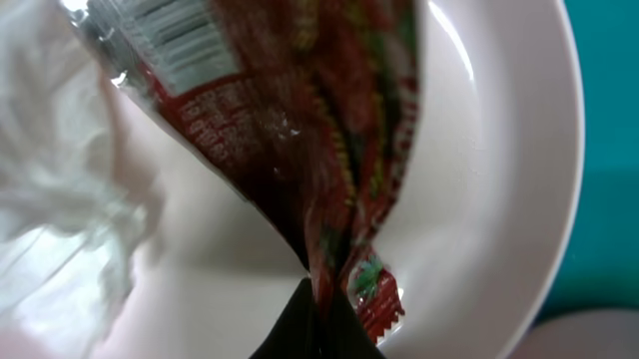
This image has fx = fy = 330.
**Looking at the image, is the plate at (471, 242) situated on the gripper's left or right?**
right

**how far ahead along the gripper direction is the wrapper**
around 2.5 cm

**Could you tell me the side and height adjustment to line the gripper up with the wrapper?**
1.2 cm to the left / 5.7 cm up

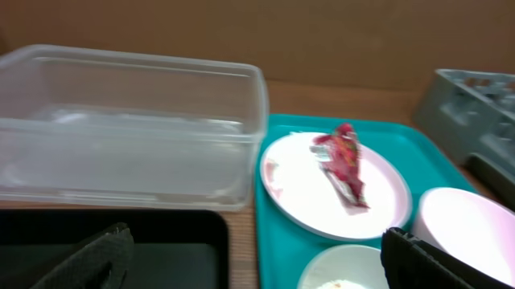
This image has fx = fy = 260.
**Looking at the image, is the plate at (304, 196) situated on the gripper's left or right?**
right

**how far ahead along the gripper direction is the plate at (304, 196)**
around 19.2 cm

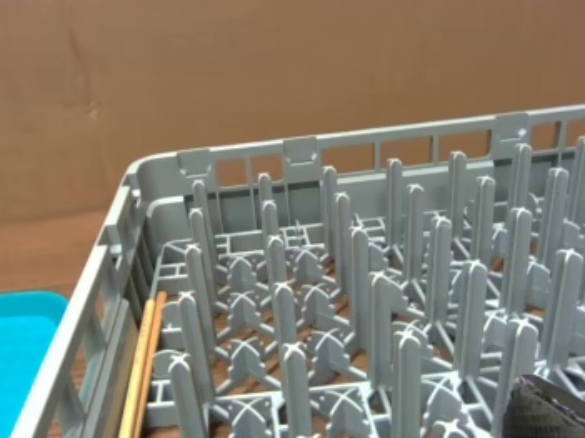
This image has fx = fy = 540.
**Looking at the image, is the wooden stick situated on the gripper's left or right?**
left

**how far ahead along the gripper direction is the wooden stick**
around 15.2 cm

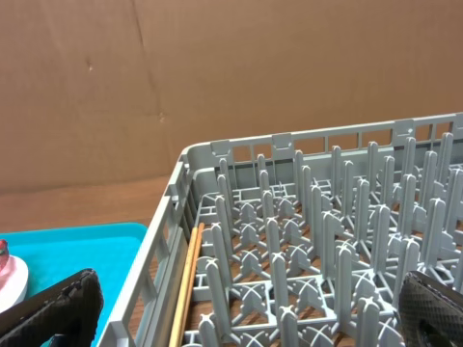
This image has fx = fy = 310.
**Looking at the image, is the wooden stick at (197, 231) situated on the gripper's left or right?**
left

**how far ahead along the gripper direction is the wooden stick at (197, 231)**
around 26.2 cm

